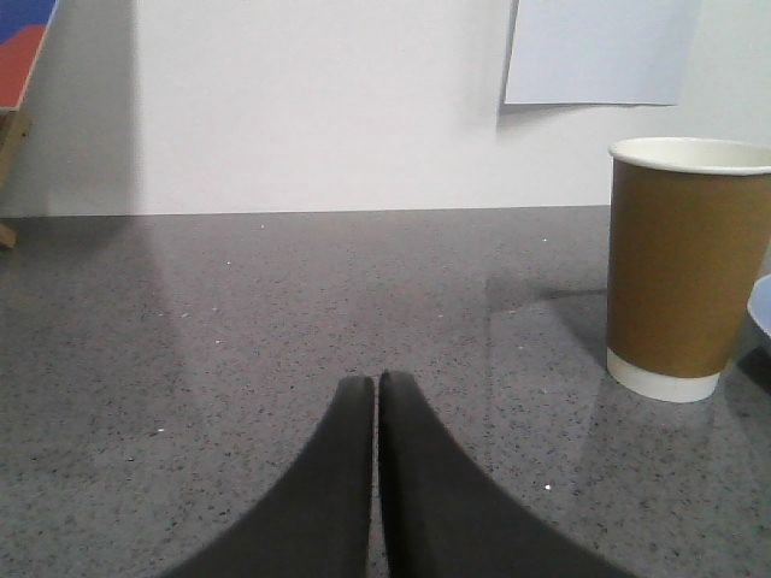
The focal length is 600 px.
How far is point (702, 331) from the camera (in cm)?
29.8
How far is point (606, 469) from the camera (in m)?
0.261
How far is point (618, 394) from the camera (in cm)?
31.3
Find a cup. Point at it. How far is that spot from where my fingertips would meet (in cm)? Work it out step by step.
Where the fingertips would meet: pixel (375, 411), depth ≈ 12.0 cm
Cup: pixel (681, 266), depth ≈ 29.1 cm
Ahead = object depth - fingertip depth = 29.1 - 12.0 = 17.1 cm
Right of the fingertips ≈ 14.8 cm
Down from the fingertips ≈ -2.8 cm
Straight-line distance = sqrt(ahead^2 + right^2 + down^2) = sqrt(17.1^2 + 14.8^2 + (-2.8)^2) = 22.8 cm
